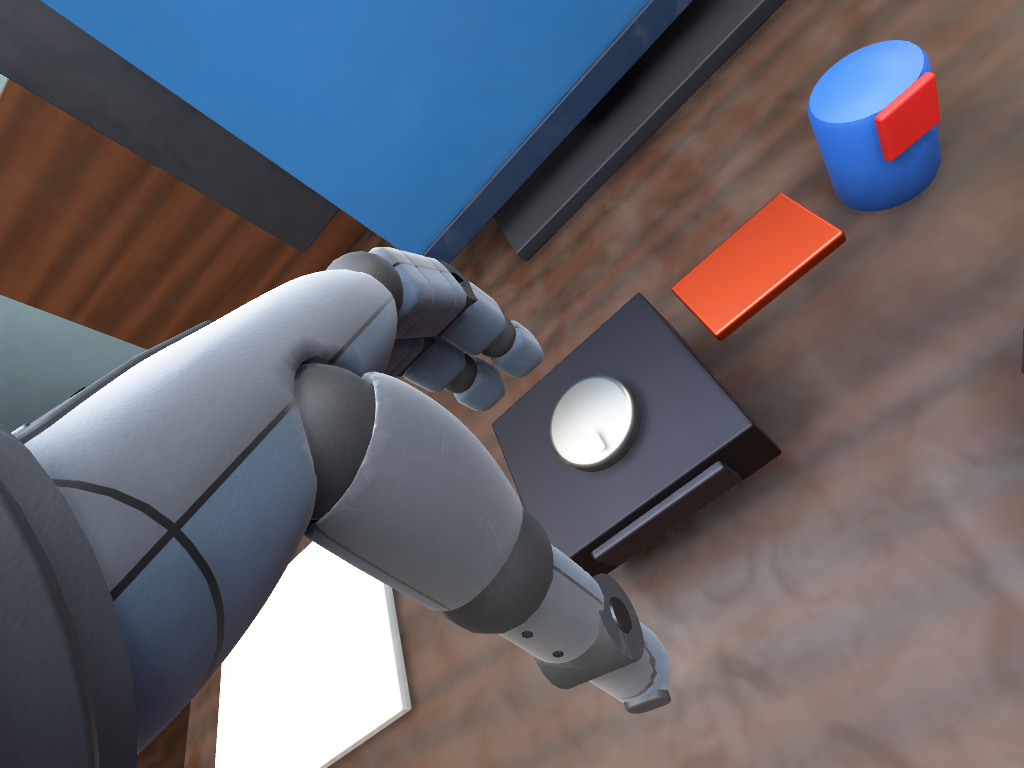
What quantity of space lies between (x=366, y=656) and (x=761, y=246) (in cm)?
45.3

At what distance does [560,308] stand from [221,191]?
0.313m

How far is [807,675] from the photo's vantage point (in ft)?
0.860

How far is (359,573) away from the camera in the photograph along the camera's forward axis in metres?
0.513

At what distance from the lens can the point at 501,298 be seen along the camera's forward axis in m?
0.552

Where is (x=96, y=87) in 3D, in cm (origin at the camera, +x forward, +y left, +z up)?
(36.9, 29.8, 21.3)

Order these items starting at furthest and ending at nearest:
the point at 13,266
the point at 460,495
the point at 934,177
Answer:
the point at 13,266 > the point at 934,177 > the point at 460,495

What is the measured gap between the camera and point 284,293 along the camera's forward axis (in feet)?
0.282

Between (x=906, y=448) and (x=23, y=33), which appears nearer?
(x=906, y=448)

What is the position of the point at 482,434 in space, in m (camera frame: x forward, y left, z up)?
(0.490, 0.028, -0.048)

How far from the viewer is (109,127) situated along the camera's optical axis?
38.7cm

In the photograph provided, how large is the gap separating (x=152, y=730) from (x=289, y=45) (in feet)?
1.507

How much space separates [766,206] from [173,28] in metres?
0.410

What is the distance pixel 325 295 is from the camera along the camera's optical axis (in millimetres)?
88

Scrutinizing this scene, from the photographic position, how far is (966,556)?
24.1 centimetres

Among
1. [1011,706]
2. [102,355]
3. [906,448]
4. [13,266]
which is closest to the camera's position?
[1011,706]

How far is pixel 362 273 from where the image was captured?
0.349 feet

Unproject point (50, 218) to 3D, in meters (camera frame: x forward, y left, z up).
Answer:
(0.718, 0.645, 0.231)

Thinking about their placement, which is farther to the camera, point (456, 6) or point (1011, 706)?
point (456, 6)

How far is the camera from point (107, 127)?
0.386 metres

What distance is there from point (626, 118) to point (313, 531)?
529 mm

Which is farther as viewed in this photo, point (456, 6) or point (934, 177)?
point (456, 6)

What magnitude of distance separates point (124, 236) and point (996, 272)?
980 mm
